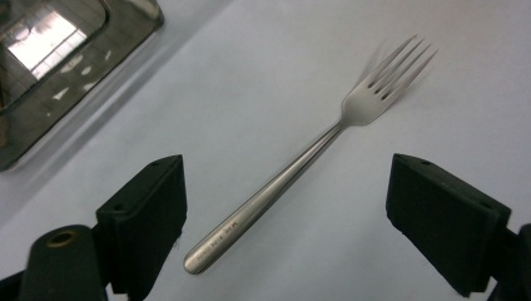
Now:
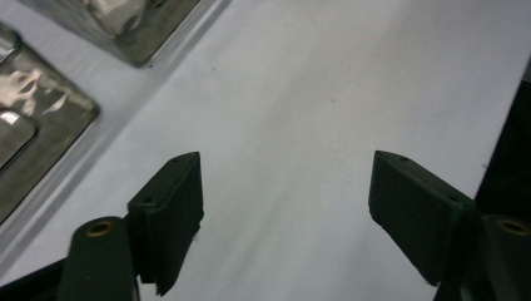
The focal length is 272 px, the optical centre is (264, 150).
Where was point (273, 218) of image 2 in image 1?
[340, 148]
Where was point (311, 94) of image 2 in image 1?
[389, 28]
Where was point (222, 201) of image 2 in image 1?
[286, 124]
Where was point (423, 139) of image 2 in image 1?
[513, 87]
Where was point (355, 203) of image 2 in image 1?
[429, 144]
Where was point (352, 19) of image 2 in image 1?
out of view
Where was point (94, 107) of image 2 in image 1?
[159, 16]
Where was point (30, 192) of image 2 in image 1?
[89, 93]
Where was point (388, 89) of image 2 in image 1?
[477, 31]
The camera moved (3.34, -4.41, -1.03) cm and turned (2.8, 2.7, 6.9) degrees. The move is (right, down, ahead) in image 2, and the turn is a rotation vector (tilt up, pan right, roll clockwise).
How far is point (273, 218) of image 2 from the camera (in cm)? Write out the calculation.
In image 1: (340, 148)
Lens distortion: small
Without the rotation = (340, 148) rotated by (-2.8, -2.7, -6.9) degrees = (326, 153)
Shift in y = 153 - 218 = -65 px
Pixels from centre = 153 - 150 = 3 px
Depth = (focal length · move down - pixels from centre · move ahead) / shift = (272 · (-4.41) - 3 · (-1.03)) / (-65) = (-1199.52 - (-3.09)) / (-65) = -1196.43 / (-65) = 18.4 cm
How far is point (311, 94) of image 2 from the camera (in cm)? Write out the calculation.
In image 1: (389, 28)
Lens distortion: small
Without the rotation = (389, 28) rotated by (-2.8, -2.7, -6.9) degrees = (357, 33)
Shift in y = 33 - 94 = -61 px
Pixels from centre = 33 - 150 = -117 px
Depth = (focal length · move down - pixels from centre · move ahead) / shift = (272 · (-4.41) - (-117) · (-1.03)) / (-61) = (-1199.52 - 120.51) / (-61) = -1320.03 / (-61) = 21.6 cm
